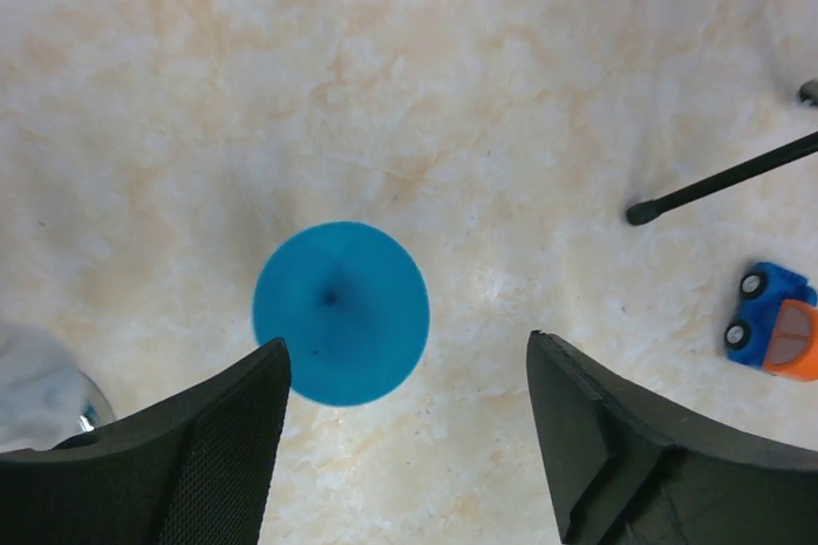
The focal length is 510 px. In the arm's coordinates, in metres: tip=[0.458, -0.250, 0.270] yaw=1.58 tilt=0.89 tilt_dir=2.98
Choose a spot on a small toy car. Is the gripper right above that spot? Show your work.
Small toy car: pixel (784, 339)
Spot straight below the gripper: (374, 321)
Offset right in the image ≈ 0.355 m
Offset up in the image ≈ -0.027 m
Image right, in the arm's axes = (cos(yaw), sin(yaw)) = (cos(1.58), sin(1.58)) = (-0.009, 1.000)
Image up, in the arm's axes = (-sin(yaw), cos(yaw)) = (-1.000, -0.009)
Move = offset right × image right + offset up × image up = 0.355 × (-0.009, 1.000) + (-0.027) × (-1.000, -0.009) = (0.024, 0.355) m
New position = tip + move = (0.458, -0.250) + (0.024, 0.355) = (0.482, 0.105) m
Length of the move = √(0.024² + 0.355²) = 0.356 m
Lined up (within 0.02 m)? 0.356 ≥ 0.02, so no
